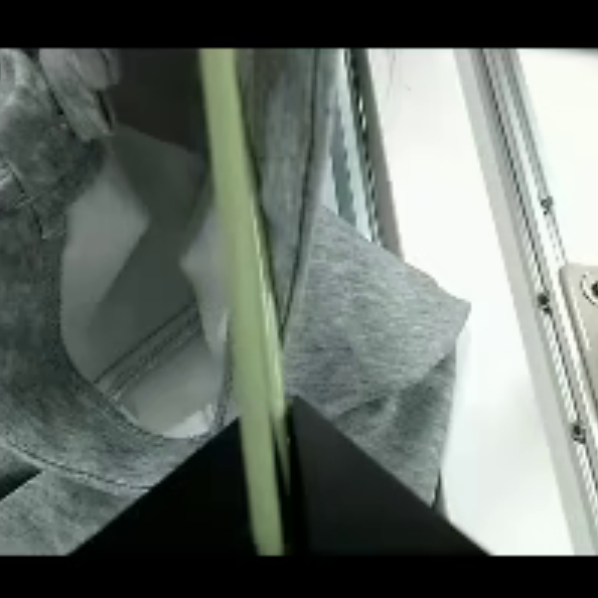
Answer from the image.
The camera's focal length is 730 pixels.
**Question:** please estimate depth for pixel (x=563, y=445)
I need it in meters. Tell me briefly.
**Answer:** The z-distance from the camera to pixel (x=563, y=445) is 0.337 m.

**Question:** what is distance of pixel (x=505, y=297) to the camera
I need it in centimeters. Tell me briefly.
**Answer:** The range from the camera to pixel (x=505, y=297) is 36.7 cm.

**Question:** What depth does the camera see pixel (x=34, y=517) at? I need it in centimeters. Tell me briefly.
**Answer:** Measured from the camera, pixel (x=34, y=517) is 23.3 cm away.

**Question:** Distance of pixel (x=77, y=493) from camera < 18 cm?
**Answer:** No

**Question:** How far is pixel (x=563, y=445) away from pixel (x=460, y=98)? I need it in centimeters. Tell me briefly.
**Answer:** The actual distance between pixel (x=563, y=445) and pixel (x=460, y=98) is close to 20.0 cm.

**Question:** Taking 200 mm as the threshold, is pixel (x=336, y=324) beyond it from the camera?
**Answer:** Yes

